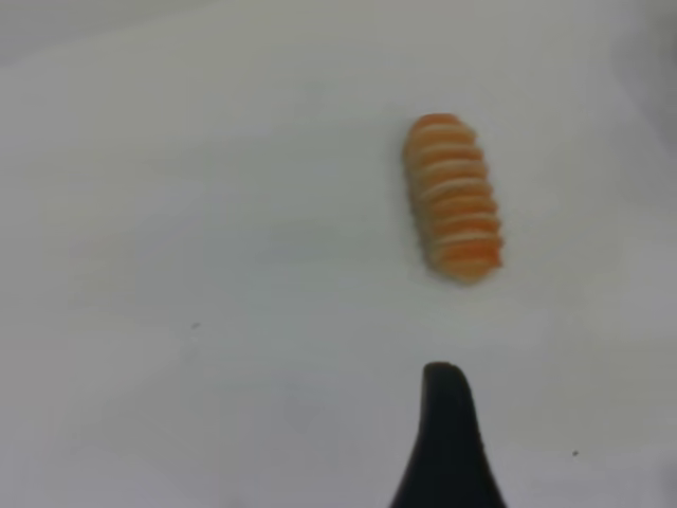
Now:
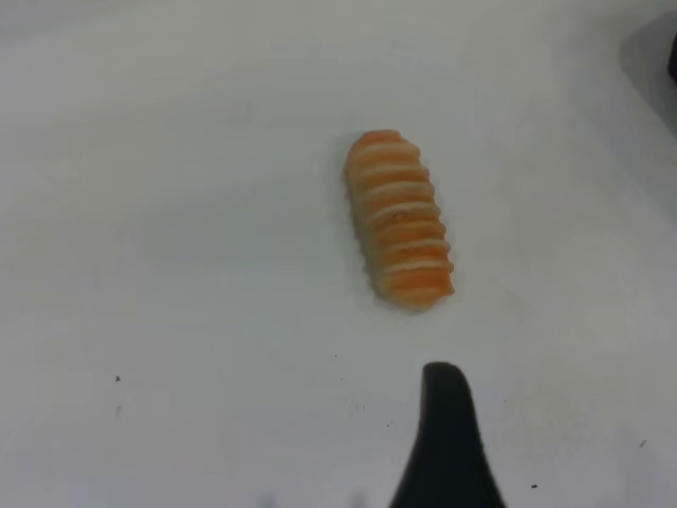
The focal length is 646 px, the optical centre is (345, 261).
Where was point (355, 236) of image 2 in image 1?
[410, 212]
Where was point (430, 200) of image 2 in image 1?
[482, 177]
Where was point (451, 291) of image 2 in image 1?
[500, 264]
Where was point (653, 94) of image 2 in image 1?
out of view
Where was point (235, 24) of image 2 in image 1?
[305, 17]
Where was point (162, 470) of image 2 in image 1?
[227, 413]
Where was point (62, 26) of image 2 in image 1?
[151, 19]
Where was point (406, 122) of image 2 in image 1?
[463, 107]
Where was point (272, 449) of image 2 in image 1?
[326, 401]
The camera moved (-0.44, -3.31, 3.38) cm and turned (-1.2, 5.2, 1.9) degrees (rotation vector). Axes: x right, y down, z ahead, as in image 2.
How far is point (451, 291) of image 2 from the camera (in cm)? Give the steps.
In image 1: (500, 264)
Lens distortion: small
With the camera's turn undone = (500, 264) rotated by (1.2, -5.2, -1.9) degrees = (439, 246)
Shift in y = 246 - 291 = -45 px
Pixels from centre = 246 - 261 = -15 px
Depth = (focal length * move down - pixels from centre * move ahead) / shift = (646 * (-3.31) - (-15) * 3.38) / (-45) = (-2138.26 - (-50.7)) / (-45) = -2087.56 / (-45) = 46.4 cm
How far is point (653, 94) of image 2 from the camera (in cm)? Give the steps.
In image 1: out of view, so can't triangulate
Depth by eye ~ 58.1 cm
